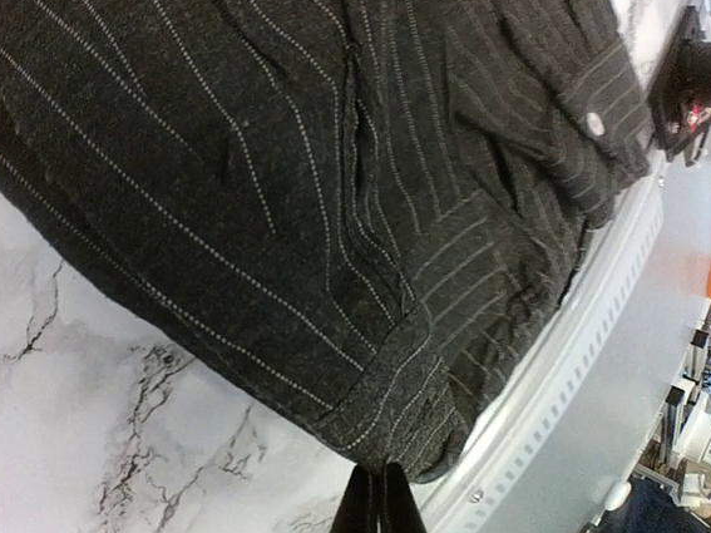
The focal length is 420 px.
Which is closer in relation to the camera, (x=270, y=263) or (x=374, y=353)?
(x=270, y=263)

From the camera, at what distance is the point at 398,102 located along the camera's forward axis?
0.382 feet

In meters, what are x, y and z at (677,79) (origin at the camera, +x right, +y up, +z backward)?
(0.269, 0.157, -0.258)

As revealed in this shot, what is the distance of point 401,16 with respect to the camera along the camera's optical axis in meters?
0.107

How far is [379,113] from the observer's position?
0.114 meters

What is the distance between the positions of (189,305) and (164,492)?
0.241 feet

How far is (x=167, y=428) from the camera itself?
0.115m

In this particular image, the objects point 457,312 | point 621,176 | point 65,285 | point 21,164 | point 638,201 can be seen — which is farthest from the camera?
point 638,201

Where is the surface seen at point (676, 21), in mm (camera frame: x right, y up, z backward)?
(285, 220, -258)

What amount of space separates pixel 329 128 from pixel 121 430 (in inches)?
4.18

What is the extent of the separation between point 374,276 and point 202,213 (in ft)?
0.174

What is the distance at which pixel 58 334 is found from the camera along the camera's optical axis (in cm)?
9.3

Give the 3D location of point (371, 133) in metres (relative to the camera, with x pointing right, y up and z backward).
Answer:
(0.004, 0.037, -0.115)

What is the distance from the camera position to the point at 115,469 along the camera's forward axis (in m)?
0.108

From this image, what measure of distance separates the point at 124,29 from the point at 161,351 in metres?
0.084

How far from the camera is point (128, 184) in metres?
0.084

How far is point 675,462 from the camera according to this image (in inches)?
25.87

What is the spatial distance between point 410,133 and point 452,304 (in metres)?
0.062

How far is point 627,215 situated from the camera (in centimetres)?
25.0

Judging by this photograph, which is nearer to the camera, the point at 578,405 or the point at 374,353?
the point at 374,353

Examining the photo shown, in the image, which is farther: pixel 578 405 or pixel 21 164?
pixel 578 405

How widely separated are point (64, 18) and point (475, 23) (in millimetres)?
123

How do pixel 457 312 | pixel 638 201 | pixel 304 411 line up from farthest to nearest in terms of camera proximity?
pixel 638 201 → pixel 457 312 → pixel 304 411
